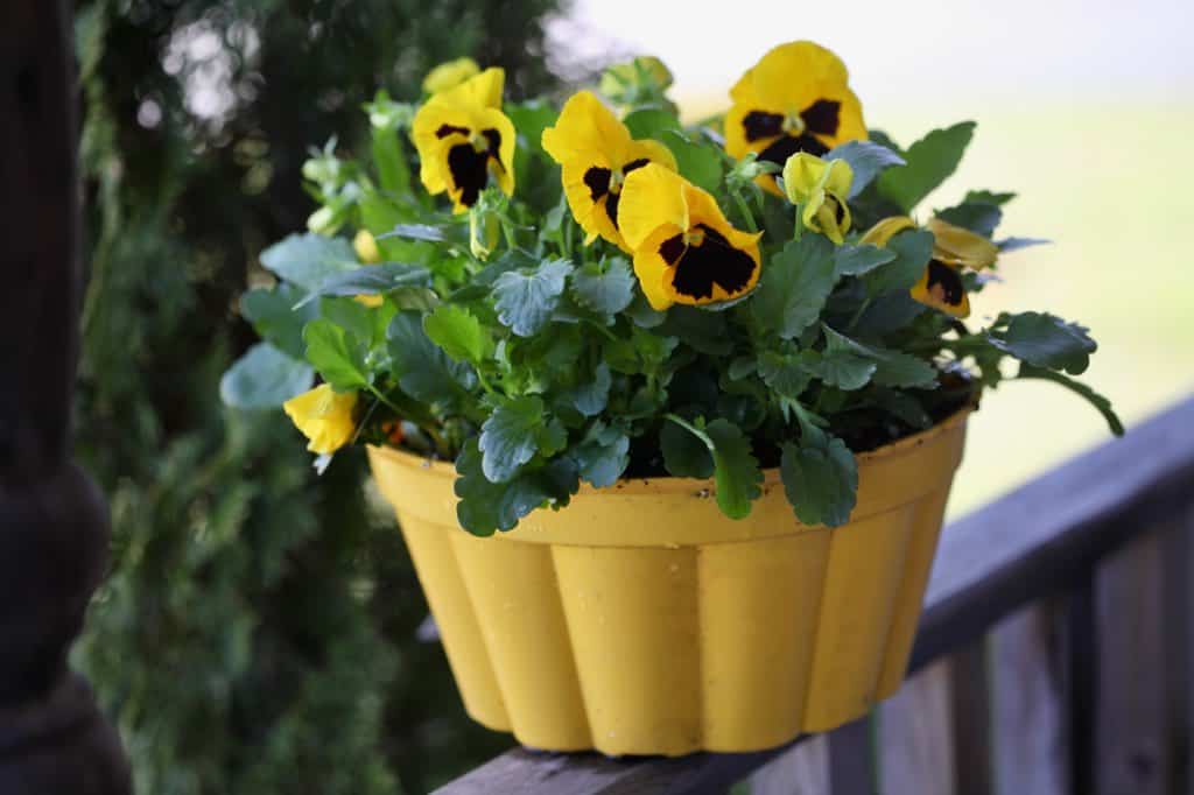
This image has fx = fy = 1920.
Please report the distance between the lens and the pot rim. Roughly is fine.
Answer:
Roughly 77 cm from the viewpoint.
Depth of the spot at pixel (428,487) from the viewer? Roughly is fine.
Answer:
Maybe 81 cm.
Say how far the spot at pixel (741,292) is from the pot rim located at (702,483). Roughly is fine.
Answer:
Roughly 8 cm.
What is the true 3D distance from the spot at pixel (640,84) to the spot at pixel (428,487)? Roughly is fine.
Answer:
Straight line: 21 cm.
